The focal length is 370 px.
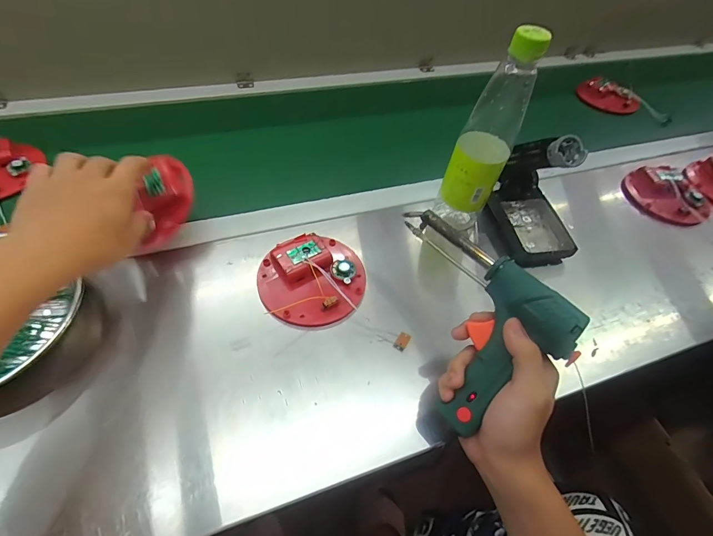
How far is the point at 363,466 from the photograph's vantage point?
1.081 feet

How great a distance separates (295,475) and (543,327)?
0.24 m

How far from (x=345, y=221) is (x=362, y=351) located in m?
0.21

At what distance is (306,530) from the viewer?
732 mm

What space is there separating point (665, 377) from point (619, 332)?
85.8 cm

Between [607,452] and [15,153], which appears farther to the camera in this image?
[607,452]

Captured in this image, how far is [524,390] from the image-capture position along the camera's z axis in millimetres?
276

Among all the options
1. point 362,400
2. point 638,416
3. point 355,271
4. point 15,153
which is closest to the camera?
point 362,400

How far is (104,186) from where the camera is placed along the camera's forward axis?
1.094 ft

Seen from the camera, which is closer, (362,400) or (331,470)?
(331,470)

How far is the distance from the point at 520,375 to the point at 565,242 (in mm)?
280

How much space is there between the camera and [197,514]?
0.29 meters

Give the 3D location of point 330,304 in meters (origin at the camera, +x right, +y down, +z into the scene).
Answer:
(-0.028, 0.040, 0.398)

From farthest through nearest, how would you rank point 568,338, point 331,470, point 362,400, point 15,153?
1. point 15,153
2. point 362,400
3. point 331,470
4. point 568,338

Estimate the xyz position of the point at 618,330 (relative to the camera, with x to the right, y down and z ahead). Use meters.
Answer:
(0.305, 0.073, 0.428)

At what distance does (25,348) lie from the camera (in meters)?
0.35

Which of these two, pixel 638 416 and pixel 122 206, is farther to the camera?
pixel 638 416

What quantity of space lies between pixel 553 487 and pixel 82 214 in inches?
17.65

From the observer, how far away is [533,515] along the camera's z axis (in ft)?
0.95

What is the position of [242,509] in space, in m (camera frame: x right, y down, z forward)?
(-0.093, 0.196, 0.299)

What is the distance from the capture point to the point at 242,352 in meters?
0.36

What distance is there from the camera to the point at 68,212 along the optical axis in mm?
302
